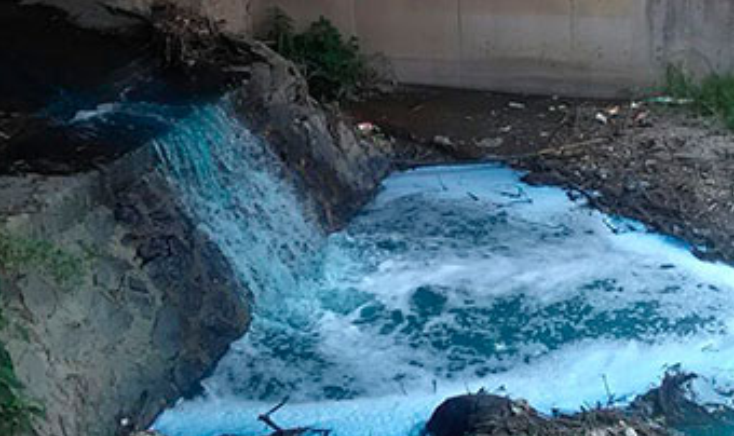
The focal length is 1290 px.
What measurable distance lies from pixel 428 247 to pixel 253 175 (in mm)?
1141

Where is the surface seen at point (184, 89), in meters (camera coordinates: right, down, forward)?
(-1.11, -0.78, 7.89)

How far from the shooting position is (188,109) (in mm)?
7600

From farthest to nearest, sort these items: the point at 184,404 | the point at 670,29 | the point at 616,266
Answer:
the point at 670,29, the point at 616,266, the point at 184,404

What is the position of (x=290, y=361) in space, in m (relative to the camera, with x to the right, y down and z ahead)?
(-0.39, 0.74, 6.59)

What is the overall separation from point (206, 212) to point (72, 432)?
1993 mm

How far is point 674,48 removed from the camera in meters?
9.43

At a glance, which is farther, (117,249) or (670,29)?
(670,29)

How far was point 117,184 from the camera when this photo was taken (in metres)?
6.60

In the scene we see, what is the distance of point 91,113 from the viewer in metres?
7.33

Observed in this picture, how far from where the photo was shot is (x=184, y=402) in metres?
6.17

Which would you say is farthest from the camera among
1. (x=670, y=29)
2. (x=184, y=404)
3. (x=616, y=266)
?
(x=670, y=29)

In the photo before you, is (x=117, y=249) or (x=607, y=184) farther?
(x=607, y=184)

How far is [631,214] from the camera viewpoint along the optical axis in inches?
313

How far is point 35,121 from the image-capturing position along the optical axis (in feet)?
23.2

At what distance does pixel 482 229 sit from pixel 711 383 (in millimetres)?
2273

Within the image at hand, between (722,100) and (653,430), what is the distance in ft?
14.1

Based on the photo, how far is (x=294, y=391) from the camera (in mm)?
6275

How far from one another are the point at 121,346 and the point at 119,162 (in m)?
1.12

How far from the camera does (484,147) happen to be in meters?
9.17

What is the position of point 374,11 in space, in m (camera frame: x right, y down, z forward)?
(0.06, -1.61, 10.13)

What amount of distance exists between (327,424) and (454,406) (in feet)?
2.08

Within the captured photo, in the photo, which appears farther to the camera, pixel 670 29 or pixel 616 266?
pixel 670 29
